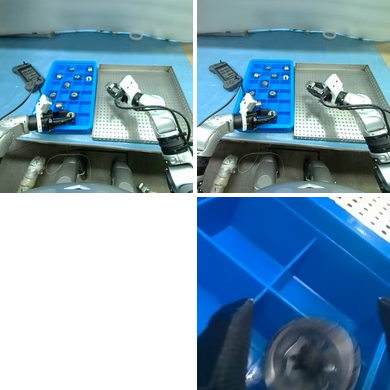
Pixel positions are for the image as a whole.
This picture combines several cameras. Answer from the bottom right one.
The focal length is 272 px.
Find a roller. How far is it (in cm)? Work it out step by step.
Pixel: (308, 364)
Edges: (268, 345), (353, 387)
Size in the image = √((353 − 268)² + (387 − 345)²) = 95 px
Actual size ≈ 3.6 cm
Depth = focal length × actual size / size in the image = 272 × 3.6 / 95 = 10.3 cm
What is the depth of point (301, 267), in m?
0.17
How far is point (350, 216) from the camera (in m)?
0.15
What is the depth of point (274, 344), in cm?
10.9
